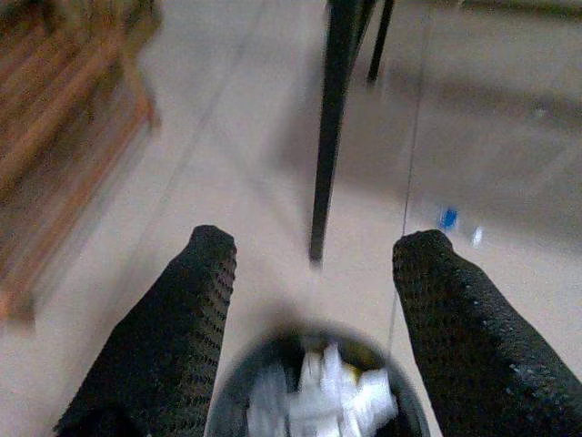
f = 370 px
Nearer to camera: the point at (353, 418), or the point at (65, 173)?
point at (353, 418)

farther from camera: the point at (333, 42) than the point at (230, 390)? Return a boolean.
false

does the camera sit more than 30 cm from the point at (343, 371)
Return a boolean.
true

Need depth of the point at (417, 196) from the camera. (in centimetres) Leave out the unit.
82.2

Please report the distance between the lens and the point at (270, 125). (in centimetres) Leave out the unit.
91.5

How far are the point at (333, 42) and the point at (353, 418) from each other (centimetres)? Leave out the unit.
45.6

